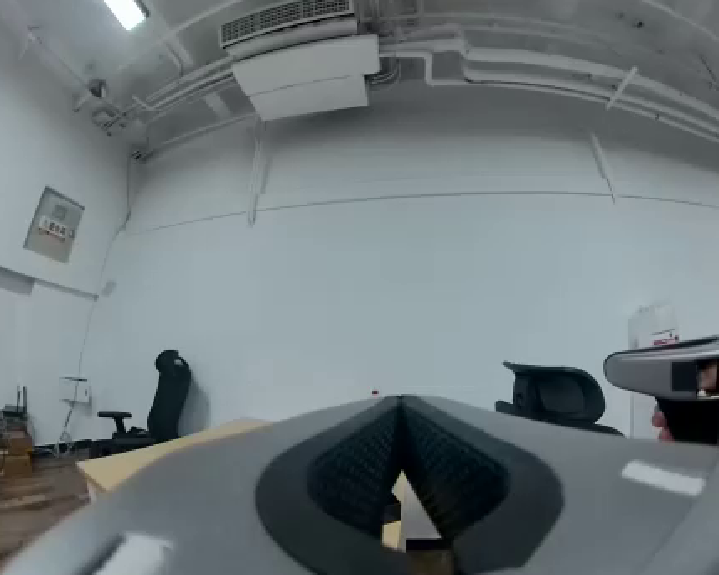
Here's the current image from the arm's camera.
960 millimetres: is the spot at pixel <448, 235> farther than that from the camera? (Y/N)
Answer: Y
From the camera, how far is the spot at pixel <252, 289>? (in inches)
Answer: 65.1 inches from the camera.
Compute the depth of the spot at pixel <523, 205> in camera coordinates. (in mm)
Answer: I'd estimate 1377 millimetres.
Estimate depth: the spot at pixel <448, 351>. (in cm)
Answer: That's 128.9 centimetres.
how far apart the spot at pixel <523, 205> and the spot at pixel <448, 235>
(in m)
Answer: It's about 0.573 metres.
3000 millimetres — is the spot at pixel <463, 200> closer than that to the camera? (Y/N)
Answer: Y
